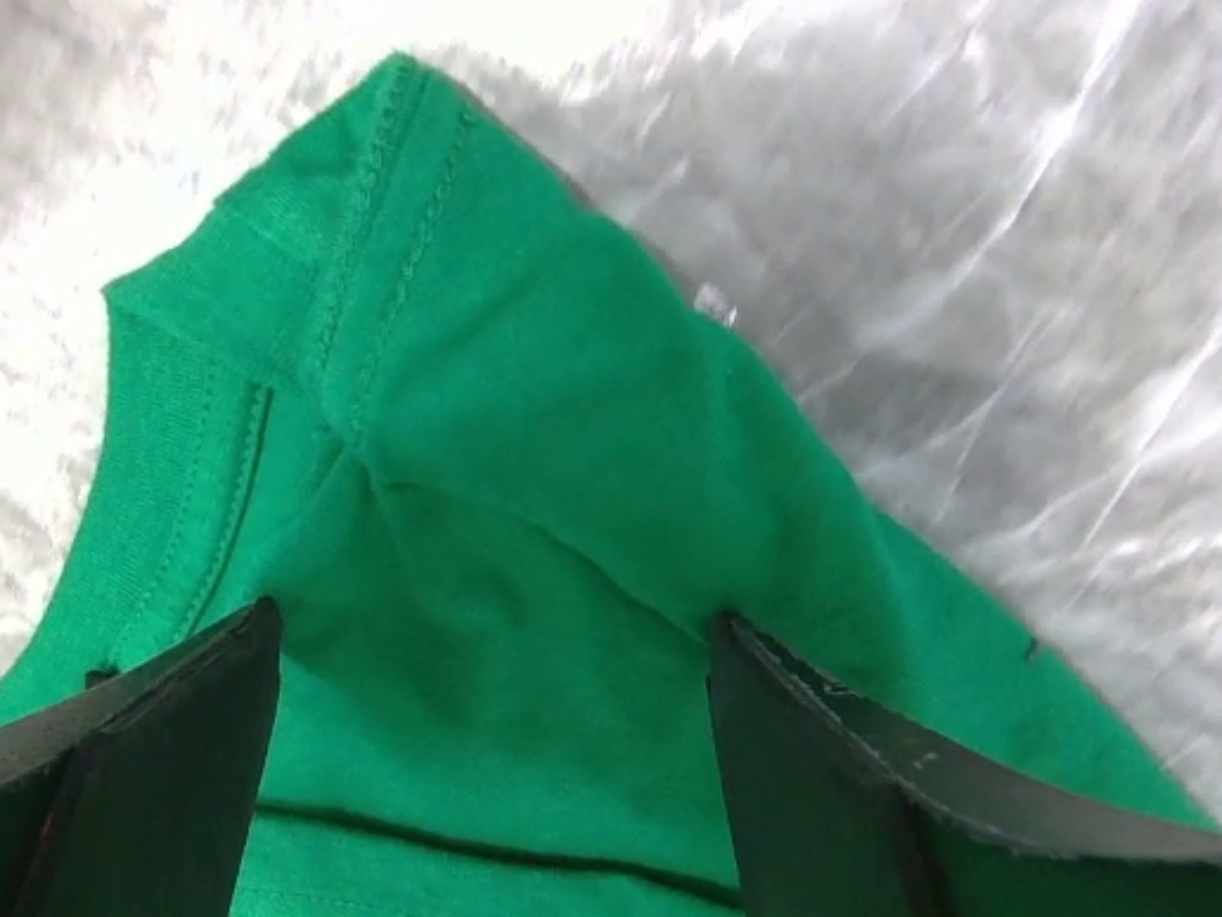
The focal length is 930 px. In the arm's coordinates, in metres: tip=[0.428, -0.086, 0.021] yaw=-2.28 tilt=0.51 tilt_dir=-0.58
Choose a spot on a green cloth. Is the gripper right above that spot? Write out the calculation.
Green cloth: pixel (420, 408)
Going straight down, the gripper lands at: (494, 622)
Gap right in the image ≈ -0.011 m
Gap up in the image ≈ 0.036 m
Image right, in the arm's axes = (cos(yaw), sin(yaw)) = (cos(-2.28), sin(-2.28)) = (-0.651, -0.759)
Image up, in the arm's axes = (-sin(yaw), cos(yaw)) = (0.759, -0.651)
Move = gap right × image right + gap up × image up = -0.011 × (-0.651, -0.759) + 0.036 × (0.759, -0.651) = (0.034, -0.015) m
Goal = tip + move = (0.428, -0.086) + (0.034, -0.015) = (0.462, -0.101) m
Distance to move = √(0.034² + (-0.015)²) = 0.037 m
Lined up (within 0.02 m)? 0.037 ≥ 0.02, so no
